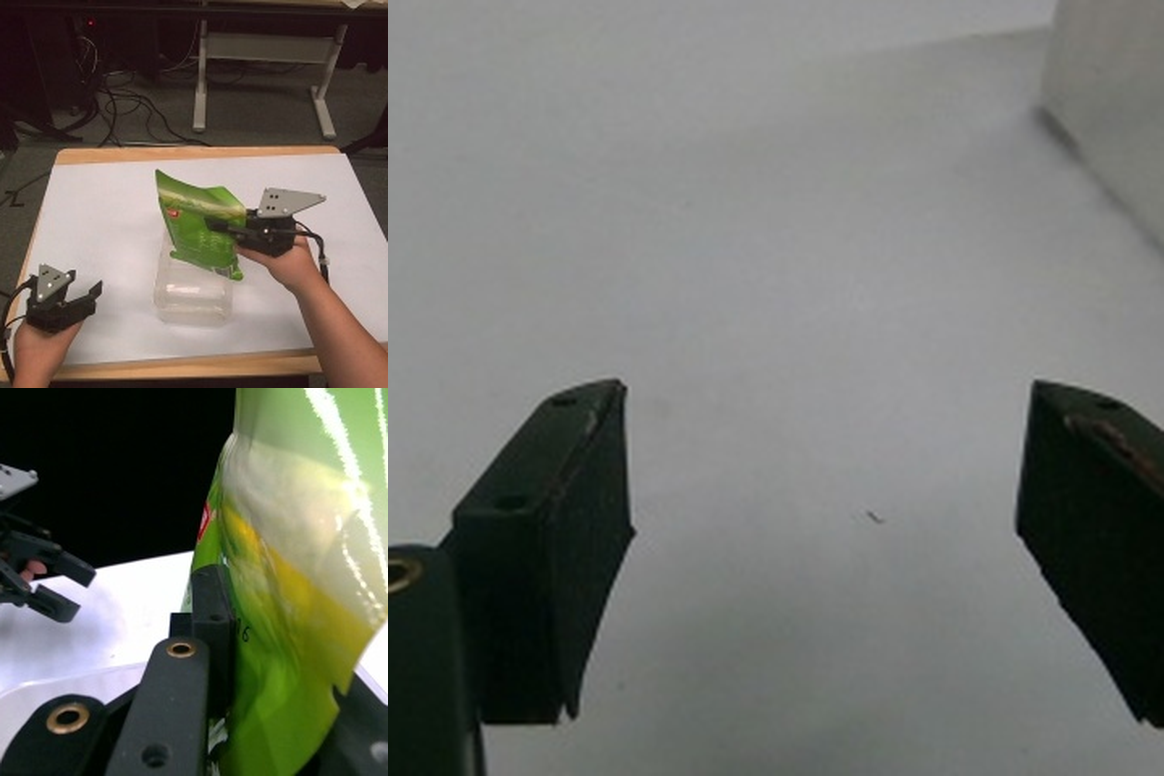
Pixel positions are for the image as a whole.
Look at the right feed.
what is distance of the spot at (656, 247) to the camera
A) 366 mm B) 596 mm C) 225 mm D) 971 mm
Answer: C) 225 mm
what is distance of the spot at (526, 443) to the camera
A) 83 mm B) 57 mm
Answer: A) 83 mm
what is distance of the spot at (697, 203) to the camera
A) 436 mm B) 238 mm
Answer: B) 238 mm
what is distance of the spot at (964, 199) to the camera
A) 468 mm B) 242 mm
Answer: B) 242 mm
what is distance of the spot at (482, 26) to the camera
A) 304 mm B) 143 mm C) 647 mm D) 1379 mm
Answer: A) 304 mm
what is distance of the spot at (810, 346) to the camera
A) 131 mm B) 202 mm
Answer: B) 202 mm
